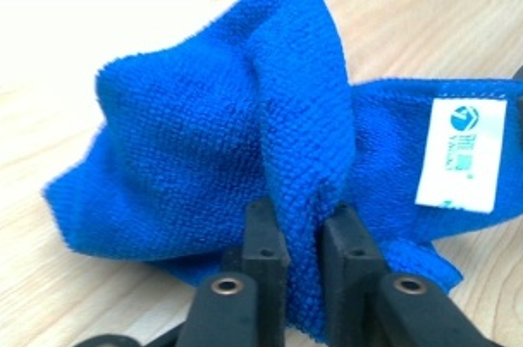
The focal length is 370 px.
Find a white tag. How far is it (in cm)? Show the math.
Position in the image: (458, 184)
Edges: (454, 207), (468, 98)
Span in pixels = sqrt((468 - 454)**2 + (207 - 98)**2) = 110 px
Physical span ~ 3.3 cm
Depth = focal length * physical span / span in pixels = 370 * 3.3 / 110 = 11.1 cm
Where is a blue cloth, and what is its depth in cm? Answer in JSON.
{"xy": [241, 124], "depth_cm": 9.5}
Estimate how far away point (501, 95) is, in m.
0.109
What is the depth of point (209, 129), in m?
0.094
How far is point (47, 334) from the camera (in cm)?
13.5
